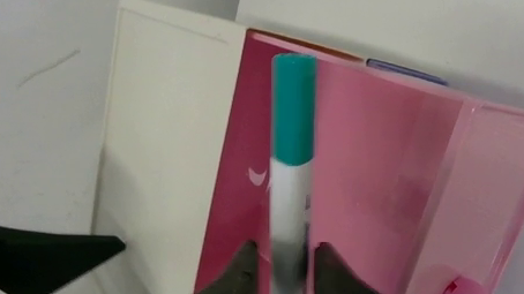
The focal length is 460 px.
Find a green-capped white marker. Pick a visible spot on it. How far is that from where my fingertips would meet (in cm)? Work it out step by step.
Where the fingertips would meet: pixel (287, 249), depth ~ 14.9 cm
Green-capped white marker: pixel (293, 70), depth ~ 12.2 cm
Forward = object depth - fingertip depth = 12.2 - 14.9 = -2.7 cm
Right of the fingertips ~ 0.2 cm
Down from the fingertips ~ -5.2 cm
Straight-line distance = sqrt(forward**2 + right**2 + down**2) = sqrt((-2.7)**2 + 0.2**2 + (-5.2)**2) = 5.9 cm
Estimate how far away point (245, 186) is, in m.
0.236
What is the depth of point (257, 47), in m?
0.209
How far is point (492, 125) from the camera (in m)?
0.136
